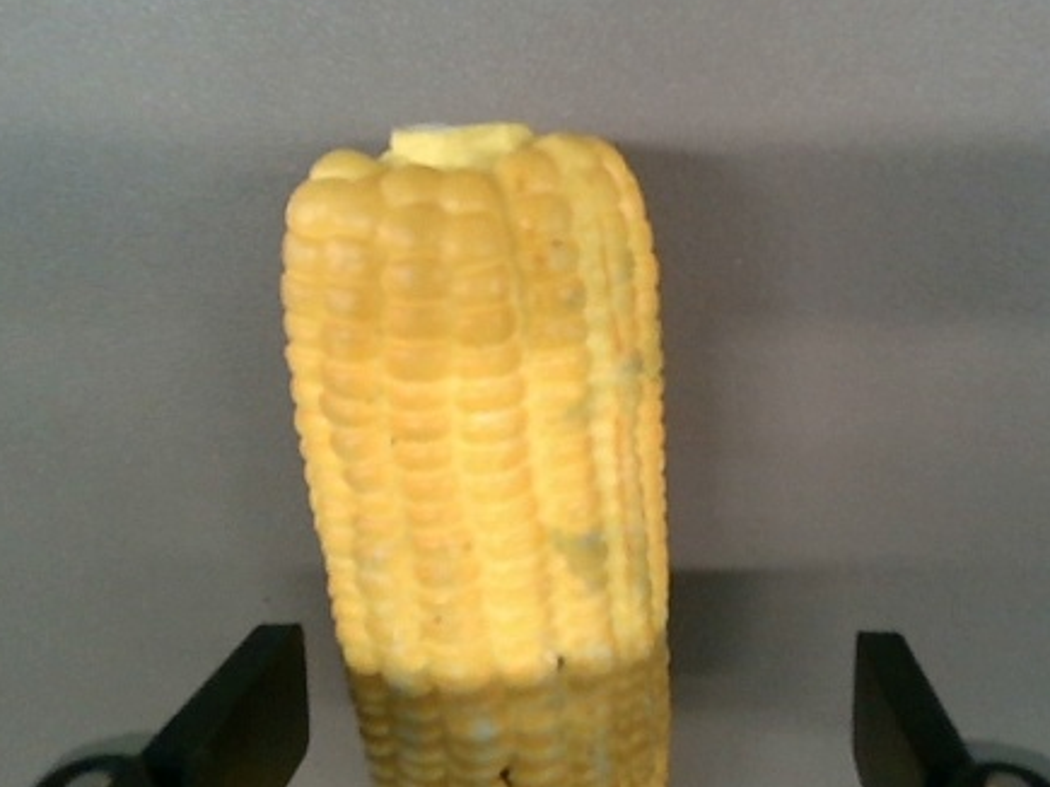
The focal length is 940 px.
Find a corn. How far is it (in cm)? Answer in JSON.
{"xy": [469, 271], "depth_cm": 10.7}
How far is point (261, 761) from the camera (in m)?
0.133
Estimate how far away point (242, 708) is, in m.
0.127
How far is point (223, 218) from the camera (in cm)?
14.7
